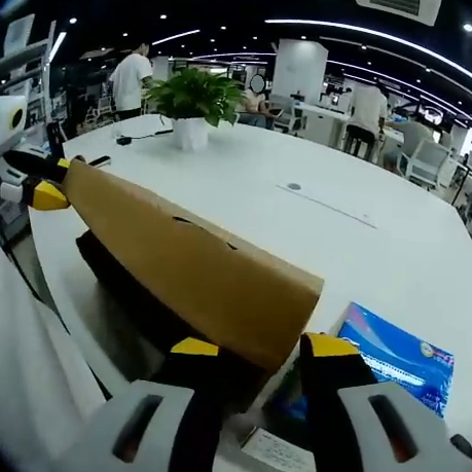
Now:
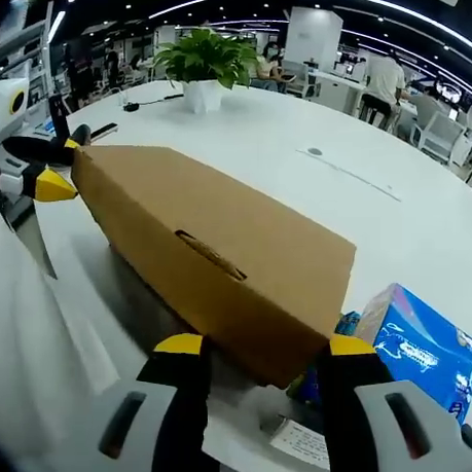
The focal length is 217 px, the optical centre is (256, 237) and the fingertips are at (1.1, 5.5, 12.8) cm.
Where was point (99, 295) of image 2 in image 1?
[88, 329]
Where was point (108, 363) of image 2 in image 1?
[96, 390]
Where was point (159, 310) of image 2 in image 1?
[142, 341]
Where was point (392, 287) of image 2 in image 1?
[348, 306]
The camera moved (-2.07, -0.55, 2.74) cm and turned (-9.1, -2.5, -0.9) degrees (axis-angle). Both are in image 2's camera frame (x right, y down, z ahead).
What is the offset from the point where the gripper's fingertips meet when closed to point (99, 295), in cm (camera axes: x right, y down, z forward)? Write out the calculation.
Same point in image 1: (88, 329)
Lens distortion: too large to triangulate
Depth by eye ≈ 22.9 cm
Right of the camera ≈ -21.2 cm
Down from the camera ≈ 7.9 cm
From the fingertips = (right, down, depth) − fingertips = (-21.2, 7.9, 22.9) − (1.1, 5.5, 12.8) = (-22.3, 2.4, 10.1) cm
Would closing now pinch that exact spot? no
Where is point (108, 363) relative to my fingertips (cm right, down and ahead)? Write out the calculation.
Same point in image 1: (96, 390)
Lens distortion: too large to triangulate
Depth by eye ≈ 17.6 cm
Right of the camera ≈ -17.2 cm
Down from the camera ≈ 14.7 cm
From the fingertips = (right, down, depth) − fingertips = (-17.2, 14.7, 17.6) − (1.1, 5.5, 12.8) = (-18.3, 9.2, 4.8) cm
Would closing now pinch that exact spot? no
